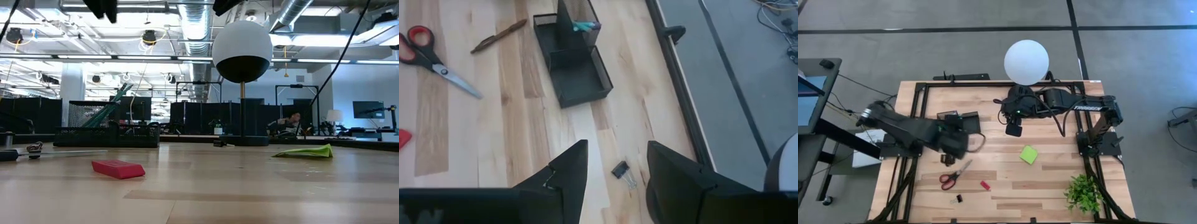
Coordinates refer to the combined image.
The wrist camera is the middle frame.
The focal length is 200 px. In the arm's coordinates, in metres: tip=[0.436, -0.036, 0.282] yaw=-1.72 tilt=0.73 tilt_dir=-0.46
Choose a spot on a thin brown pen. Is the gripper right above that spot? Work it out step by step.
Thin brown pen: at (498, 35)
Going straight down, the gripper lands at: (562, 172)
Gap right in the image ≈ -0.151 m
Gap up in the image ≈ 0.271 m
Image right, in the arm's axes = (cos(yaw), sin(yaw)) = (cos(-1.72), sin(-1.72)) = (-0.149, -0.989)
Image up, in the arm's axes = (-sin(yaw), cos(yaw)) = (0.989, -0.149)
Move = gap right × image right + gap up × image up = -0.151 × (-0.149, -0.989) + 0.271 × (0.989, -0.149) = (0.291, 0.109) m
New position = tip + move = (0.436, -0.036) + (0.291, 0.109) = (0.727, 0.073) m
Length of the move = √(0.291² + 0.109²) = 0.311 m
Lined up (within 0.02 m)? 0.311 ≥ 0.02, so no
